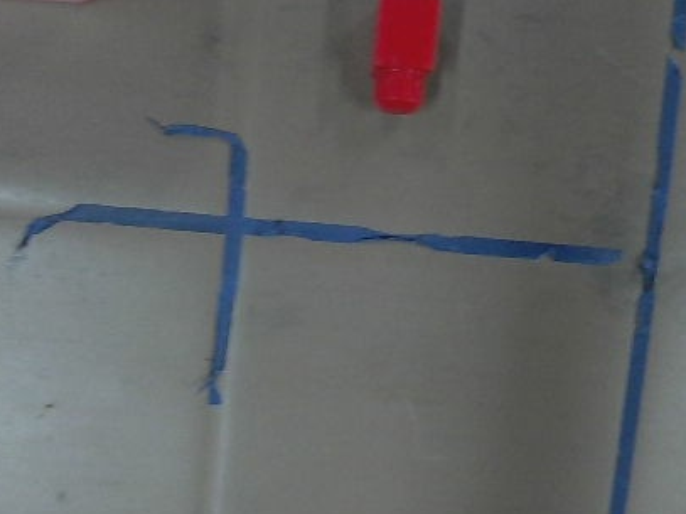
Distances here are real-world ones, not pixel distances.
The Euclidean distance from point (639,467) to point (130,174) measures 33.7 cm.
Along the camera's viewing axis, point (639,467) is 45.1 cm out.
The range from the camera to point (152,159) is 43.2 cm.
Seen from the camera, point (410,101) lies at a depth of 41.1 cm.
The depth of point (130,174) is 43.2 cm.
Between point (410,101) and point (295,481), the distance is 22.2 cm.
Point (246,496) sits 44.4 cm from the camera.
The direct distance between point (246,496) and point (378,113) works out to 23.0 cm.
